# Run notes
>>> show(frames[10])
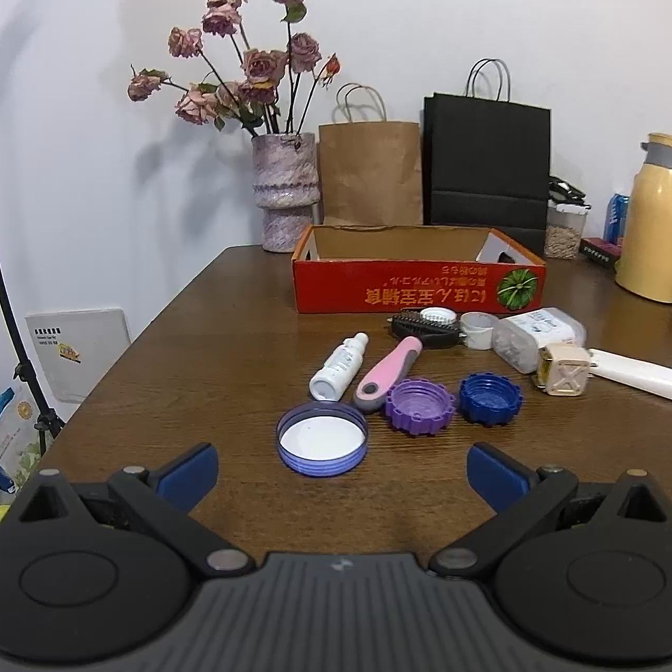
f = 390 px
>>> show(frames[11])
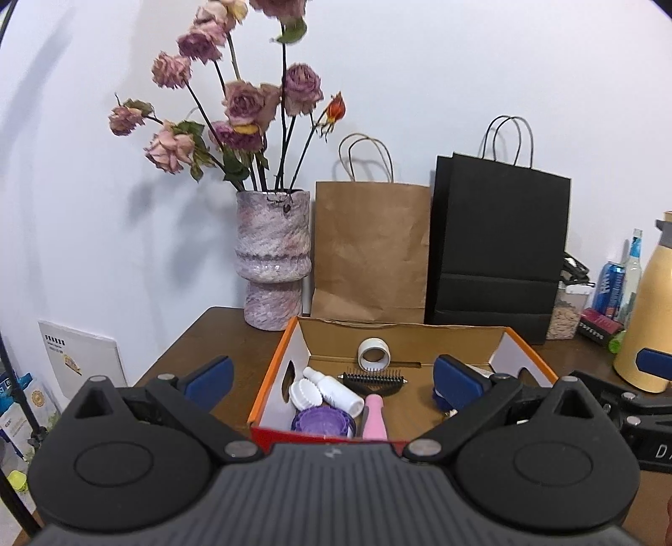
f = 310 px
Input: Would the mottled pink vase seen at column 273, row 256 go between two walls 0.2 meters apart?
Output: yes
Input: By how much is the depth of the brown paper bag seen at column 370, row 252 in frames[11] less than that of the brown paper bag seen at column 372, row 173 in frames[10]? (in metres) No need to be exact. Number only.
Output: 0.19
